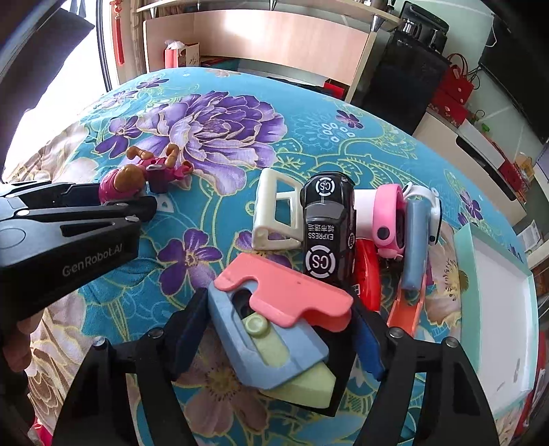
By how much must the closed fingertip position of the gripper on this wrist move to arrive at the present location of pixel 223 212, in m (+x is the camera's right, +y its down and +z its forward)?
(-0.040, -0.055, 0.028)

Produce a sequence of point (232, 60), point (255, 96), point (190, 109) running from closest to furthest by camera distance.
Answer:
point (190, 109) → point (255, 96) → point (232, 60)

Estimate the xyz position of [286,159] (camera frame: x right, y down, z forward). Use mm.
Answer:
(13, -76, 199)

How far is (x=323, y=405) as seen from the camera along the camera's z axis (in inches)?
2.39

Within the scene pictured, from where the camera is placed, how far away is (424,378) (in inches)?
4.18

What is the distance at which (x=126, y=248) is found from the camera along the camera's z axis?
7.6 cm

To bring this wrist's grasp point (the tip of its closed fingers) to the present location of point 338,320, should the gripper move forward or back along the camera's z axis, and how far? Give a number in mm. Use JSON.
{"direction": "back", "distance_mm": 44}

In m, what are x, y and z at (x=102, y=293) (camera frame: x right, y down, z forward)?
(-0.118, 0.040, 0.106)

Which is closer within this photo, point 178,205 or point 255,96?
point 178,205

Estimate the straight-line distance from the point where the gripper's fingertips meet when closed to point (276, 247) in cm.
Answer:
3.3

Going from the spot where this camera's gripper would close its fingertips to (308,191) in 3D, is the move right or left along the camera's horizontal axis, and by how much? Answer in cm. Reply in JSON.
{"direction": "right", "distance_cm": 2.0}

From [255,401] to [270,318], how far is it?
0.062 metres

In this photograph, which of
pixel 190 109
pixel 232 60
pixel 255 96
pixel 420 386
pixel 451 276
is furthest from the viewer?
pixel 232 60

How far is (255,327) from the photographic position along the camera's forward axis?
3.43 inches

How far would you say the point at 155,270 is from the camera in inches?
4.87

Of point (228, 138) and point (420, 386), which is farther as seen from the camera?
point (228, 138)

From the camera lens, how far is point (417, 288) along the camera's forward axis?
4.75 inches

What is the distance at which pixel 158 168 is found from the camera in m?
0.136

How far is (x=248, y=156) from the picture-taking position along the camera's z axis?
7.67 inches

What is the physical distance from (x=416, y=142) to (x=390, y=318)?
31.8 cm

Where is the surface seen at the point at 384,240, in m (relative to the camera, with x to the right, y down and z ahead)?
(0.068, 0.003, 0.117)

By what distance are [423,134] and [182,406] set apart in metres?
1.434

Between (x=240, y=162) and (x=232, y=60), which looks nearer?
(x=240, y=162)

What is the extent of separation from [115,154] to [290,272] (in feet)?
0.754

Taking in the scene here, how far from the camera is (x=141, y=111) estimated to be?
0.217 m

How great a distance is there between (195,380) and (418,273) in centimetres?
16.3

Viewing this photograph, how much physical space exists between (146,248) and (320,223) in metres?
0.119
